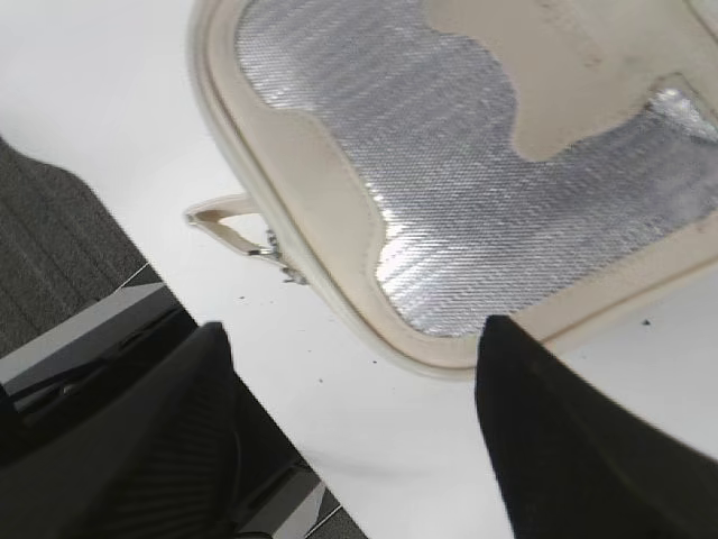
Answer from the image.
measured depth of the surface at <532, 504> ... 9 cm
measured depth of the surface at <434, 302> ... 19 cm
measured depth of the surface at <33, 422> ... 52 cm
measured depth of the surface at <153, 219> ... 33 cm
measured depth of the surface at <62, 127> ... 34 cm
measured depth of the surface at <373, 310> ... 19 cm
